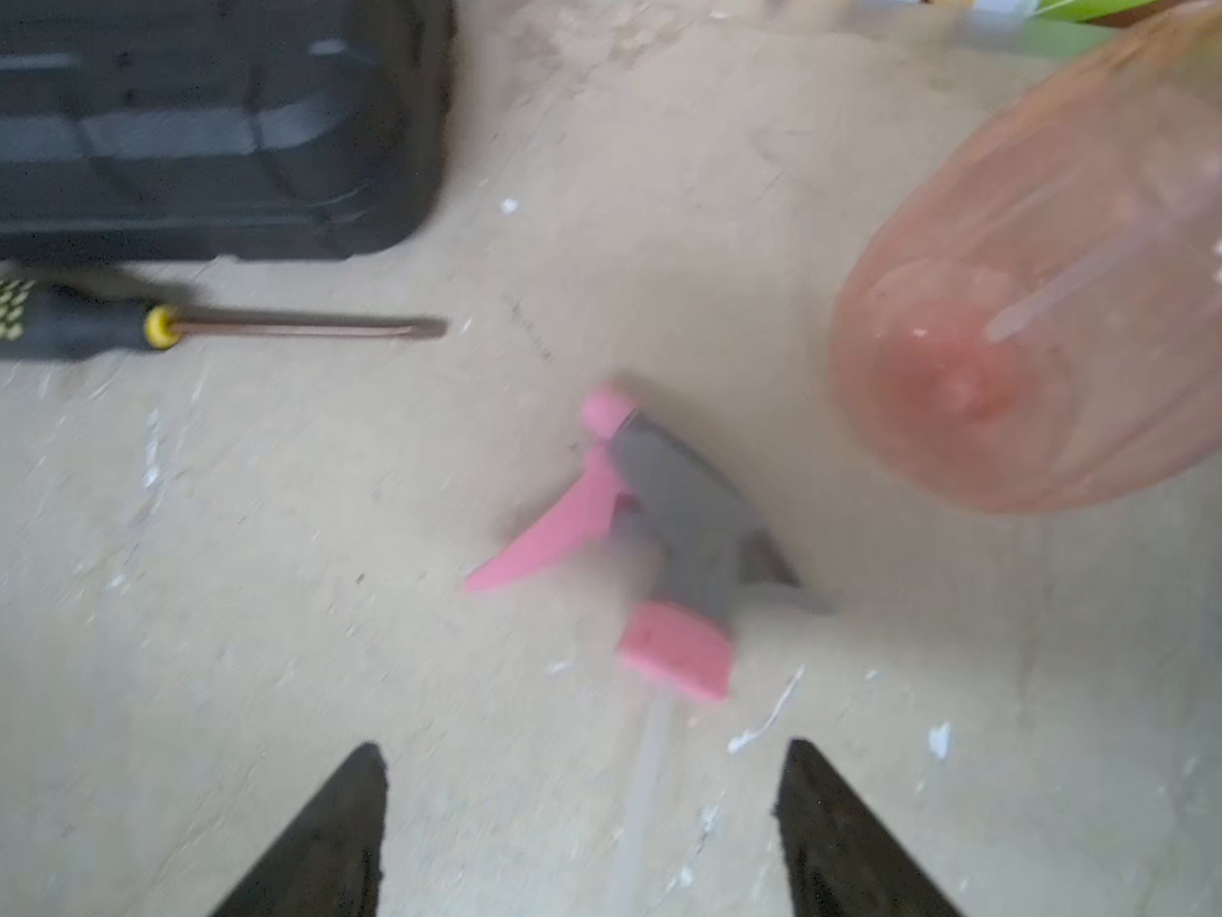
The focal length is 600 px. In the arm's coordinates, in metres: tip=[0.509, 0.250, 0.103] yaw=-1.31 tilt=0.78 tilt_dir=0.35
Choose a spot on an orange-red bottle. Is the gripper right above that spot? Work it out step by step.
Orange-red bottle: at (1154, 248)
Going straight down, the gripper lands at: (608, 715)
Error right in the image ≈ 0.094 m
Error up in the image ≈ 0.076 m
Image right, in the arm's axes = (cos(yaw), sin(yaw)) = (cos(-1.31), sin(-1.31)) = (0.258, -0.966)
Image up, in the arm's axes = (-sin(yaw), cos(yaw)) = (0.966, 0.258)
Move = error right × image right + error up × image up = 0.094 × (0.258, -0.966) + 0.076 × (0.966, 0.258) = (0.098, -0.071) m
New position = tip + move = (0.509, 0.250) + (0.098, -0.071) = (0.607, 0.179) m
Length of the move = √(0.098² + (-0.071)²) = 0.121 m
Lined up (within 0.02 m)? 0.121 ≥ 0.02, so no
